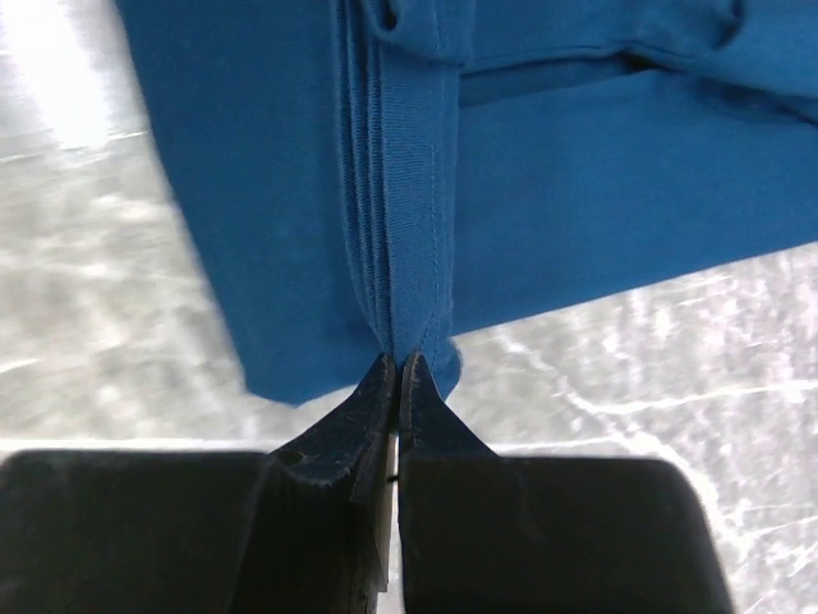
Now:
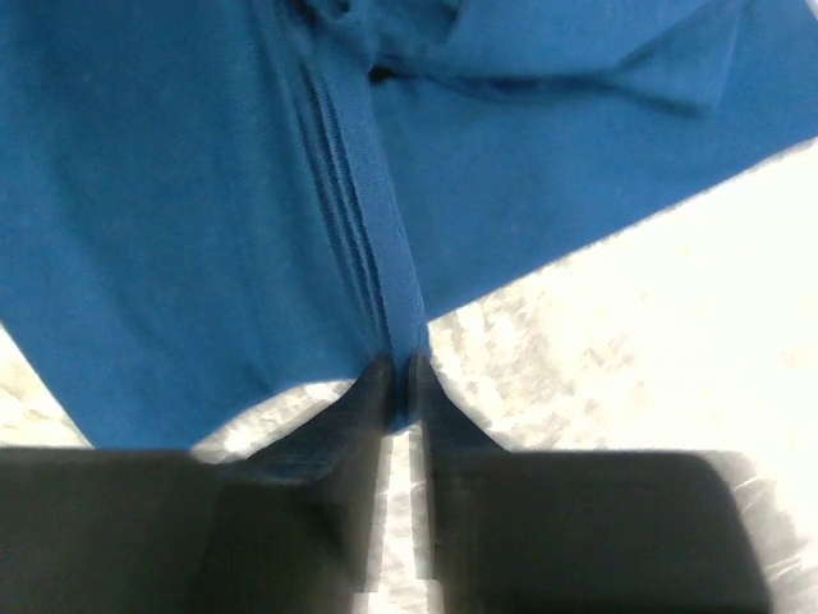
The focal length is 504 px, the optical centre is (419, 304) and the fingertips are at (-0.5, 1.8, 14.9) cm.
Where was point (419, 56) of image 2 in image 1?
[690, 56]
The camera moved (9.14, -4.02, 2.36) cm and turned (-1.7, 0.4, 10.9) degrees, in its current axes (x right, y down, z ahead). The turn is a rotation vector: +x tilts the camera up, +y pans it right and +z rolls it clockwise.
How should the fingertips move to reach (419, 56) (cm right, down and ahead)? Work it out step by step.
In image 1: (690, 56)
Lens distortion: small
Corrected for the turn = (690, 56) rotated by (1.7, -0.4, -10.9) degrees = (636, -9)
Shift in x = 636 - 419 = 217 px
Pixels from centre = 636 - 419 = 217 px
Depth = (focal length * move right - pixels from centre * move ahead) / shift = (504 * 9.14 - 217 * 2.36) / 217 = (4606.56 - 512.12) / 217 = 4094.44 / 217 = 18.9 cm
Right of the camera = (x - centre x) * depth / focal length = (419 - 419) * 18.9 / 504 = 0.0 cm
Down from the camera = (y - centre y) * depth / focal length = (56 - 304) * 18.9 / 504 = -9.3 cm
Offset = (right, down, depth) - fingertips = (0.0, -9.3, 18.9) - (-0.5, 1.8, 14.9) = (0.5, -11.1, 4.0) cm
Between the fingers? no
